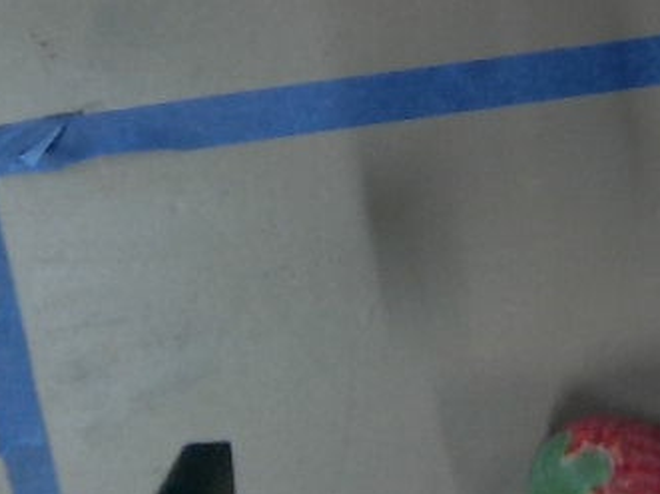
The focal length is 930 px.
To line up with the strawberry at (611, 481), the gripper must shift right.
